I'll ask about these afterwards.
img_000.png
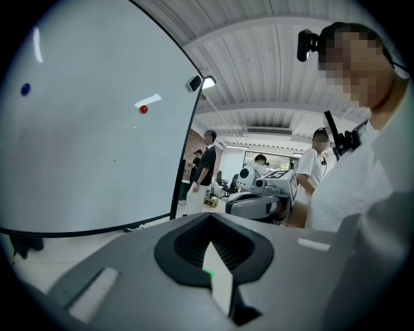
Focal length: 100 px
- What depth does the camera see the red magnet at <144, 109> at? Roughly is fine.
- 1 foot
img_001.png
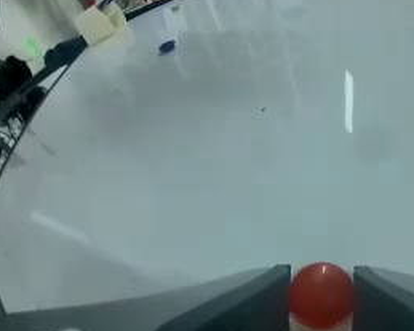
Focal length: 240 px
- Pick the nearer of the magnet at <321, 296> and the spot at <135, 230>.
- the magnet at <321, 296>
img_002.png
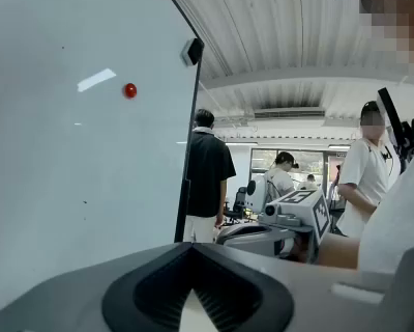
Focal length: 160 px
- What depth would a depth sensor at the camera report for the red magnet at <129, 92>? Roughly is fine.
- 1 foot
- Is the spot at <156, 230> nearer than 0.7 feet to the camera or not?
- no
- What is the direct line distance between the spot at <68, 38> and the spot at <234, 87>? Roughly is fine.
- 9 feet
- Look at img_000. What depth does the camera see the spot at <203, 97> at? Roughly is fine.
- 7 feet
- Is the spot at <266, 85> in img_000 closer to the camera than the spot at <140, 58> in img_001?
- no
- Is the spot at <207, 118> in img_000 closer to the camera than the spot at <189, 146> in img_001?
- no
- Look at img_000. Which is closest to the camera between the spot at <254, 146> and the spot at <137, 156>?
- the spot at <137, 156>
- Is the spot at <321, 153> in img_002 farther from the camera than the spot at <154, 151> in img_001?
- yes
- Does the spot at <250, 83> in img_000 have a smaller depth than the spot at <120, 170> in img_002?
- no
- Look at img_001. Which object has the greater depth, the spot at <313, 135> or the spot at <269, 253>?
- the spot at <313, 135>
